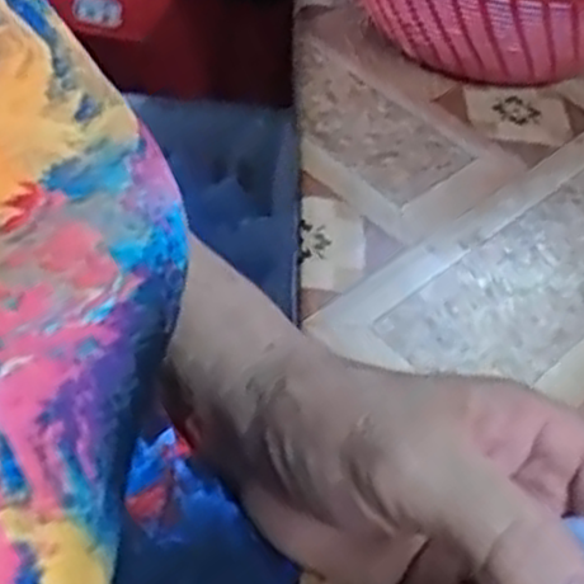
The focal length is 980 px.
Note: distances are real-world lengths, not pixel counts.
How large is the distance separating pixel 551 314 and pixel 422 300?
5.7cm

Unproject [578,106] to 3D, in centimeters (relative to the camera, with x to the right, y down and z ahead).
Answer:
(16.7, -10.8, 56.3)

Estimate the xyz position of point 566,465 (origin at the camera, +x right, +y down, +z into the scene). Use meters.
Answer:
(0.078, 0.049, 0.280)

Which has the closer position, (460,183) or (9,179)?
(9,179)

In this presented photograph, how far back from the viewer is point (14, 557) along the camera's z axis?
169mm

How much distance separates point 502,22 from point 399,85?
7.2cm

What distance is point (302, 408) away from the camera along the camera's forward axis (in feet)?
0.91

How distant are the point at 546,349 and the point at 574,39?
0.696 ft

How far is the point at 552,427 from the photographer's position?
0.912ft

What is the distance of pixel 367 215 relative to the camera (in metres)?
0.46

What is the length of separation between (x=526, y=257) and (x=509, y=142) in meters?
0.10

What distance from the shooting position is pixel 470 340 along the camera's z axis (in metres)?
0.41

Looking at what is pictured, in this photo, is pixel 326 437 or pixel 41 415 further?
pixel 326 437

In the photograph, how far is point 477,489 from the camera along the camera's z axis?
0.25m

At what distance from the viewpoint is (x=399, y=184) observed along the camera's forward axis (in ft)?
1.59

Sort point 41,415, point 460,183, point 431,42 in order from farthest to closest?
point 431,42, point 460,183, point 41,415

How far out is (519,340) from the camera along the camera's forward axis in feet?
1.34

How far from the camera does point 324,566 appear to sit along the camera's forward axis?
1.028 ft

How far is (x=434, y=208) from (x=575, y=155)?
10.2 centimetres

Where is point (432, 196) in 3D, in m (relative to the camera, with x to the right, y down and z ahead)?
(0.069, -0.047, 0.480)

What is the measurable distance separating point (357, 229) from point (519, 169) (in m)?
0.11

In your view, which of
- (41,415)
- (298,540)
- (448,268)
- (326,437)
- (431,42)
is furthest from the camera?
(431,42)

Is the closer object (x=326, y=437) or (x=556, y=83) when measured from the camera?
(x=326, y=437)
